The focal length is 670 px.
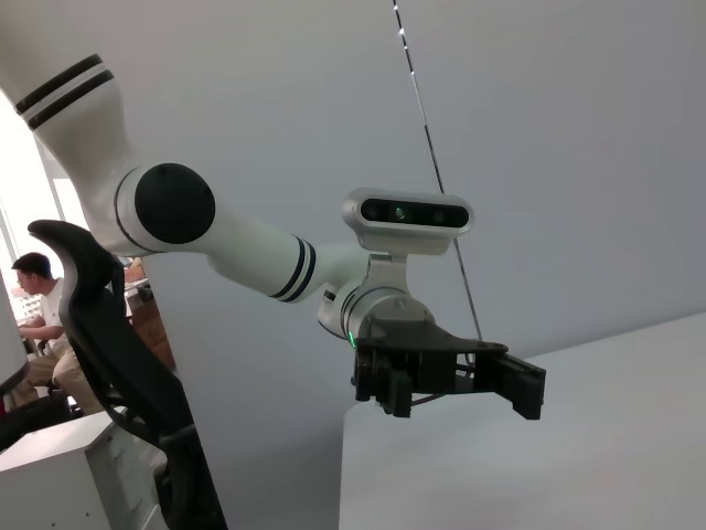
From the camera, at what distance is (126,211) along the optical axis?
486 mm

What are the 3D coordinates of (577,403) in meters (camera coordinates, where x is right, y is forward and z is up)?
(0.230, 0.714, -0.145)

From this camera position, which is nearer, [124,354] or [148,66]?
[148,66]

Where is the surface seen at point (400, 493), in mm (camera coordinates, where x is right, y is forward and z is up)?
(37, 616, -208)

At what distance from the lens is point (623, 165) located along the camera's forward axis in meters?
0.88

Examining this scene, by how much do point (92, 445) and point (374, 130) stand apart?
1371mm

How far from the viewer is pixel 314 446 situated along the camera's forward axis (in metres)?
0.96

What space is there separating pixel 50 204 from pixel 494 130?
3.68 meters

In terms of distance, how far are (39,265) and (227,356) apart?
2.45 metres

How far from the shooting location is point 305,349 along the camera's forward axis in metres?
0.94

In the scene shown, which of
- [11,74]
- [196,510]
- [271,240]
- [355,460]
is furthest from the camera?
[196,510]

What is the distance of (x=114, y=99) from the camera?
48.3 centimetres

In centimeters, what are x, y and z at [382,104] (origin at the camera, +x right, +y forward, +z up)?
(2.9, 89.2, 21.7)

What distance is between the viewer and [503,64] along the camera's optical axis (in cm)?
87.3

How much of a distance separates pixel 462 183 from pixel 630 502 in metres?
0.50

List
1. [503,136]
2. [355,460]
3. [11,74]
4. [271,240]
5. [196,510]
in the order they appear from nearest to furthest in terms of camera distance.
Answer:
[11,74], [271,240], [355,460], [503,136], [196,510]

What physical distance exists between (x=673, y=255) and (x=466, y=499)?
50.8 cm

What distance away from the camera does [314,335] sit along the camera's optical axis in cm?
93.4

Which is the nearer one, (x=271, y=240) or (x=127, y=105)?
(x=271, y=240)

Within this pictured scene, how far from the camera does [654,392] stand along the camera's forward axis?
2.268 ft

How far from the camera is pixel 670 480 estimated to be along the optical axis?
20.49 inches

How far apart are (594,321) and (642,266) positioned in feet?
0.32
